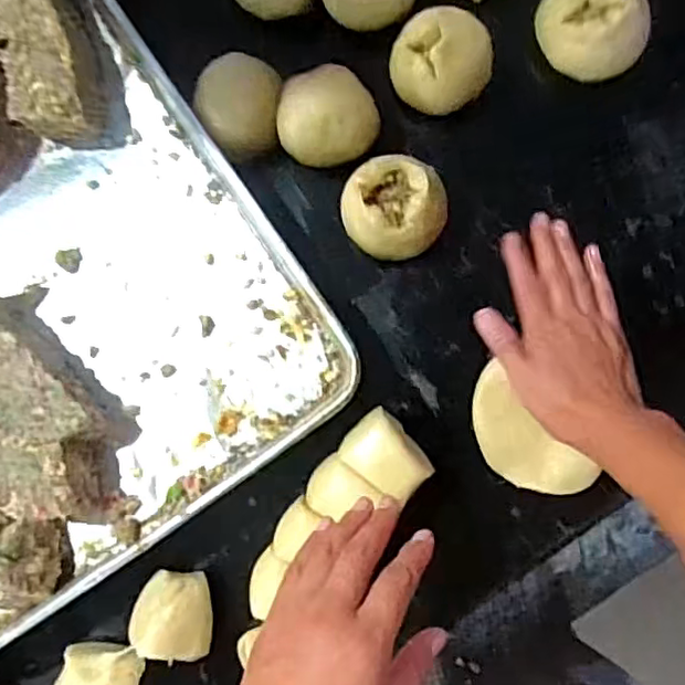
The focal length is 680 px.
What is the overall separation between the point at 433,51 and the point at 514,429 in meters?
0.285

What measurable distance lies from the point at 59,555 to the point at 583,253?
1.513 ft

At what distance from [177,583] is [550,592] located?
0.922 feet

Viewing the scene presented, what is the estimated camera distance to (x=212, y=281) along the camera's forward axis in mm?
545

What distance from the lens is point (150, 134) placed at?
566 mm

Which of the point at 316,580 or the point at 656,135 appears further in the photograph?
the point at 656,135

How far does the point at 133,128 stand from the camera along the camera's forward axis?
22.31 inches

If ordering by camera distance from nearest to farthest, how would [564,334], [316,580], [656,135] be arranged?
[316,580], [564,334], [656,135]

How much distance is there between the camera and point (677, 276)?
51.6cm

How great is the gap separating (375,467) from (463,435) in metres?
0.083

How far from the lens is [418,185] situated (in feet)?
1.614

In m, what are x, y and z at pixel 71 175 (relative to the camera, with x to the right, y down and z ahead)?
(-0.227, -0.140, 0.570)

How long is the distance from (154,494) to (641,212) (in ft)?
1.424

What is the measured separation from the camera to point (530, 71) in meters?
0.554

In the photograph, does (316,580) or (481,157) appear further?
(481,157)

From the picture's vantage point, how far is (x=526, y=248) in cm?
52.0

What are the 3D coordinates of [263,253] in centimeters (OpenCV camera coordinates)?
(-6.3, -7.1, 54.4)

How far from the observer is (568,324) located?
1.602 feet

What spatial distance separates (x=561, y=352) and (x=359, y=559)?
210mm

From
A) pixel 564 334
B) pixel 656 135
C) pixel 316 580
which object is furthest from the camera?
pixel 656 135

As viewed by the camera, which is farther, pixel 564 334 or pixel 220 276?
pixel 220 276

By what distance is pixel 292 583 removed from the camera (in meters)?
0.376

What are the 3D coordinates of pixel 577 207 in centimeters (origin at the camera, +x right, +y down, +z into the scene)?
(18.2, -10.5, 52.8)
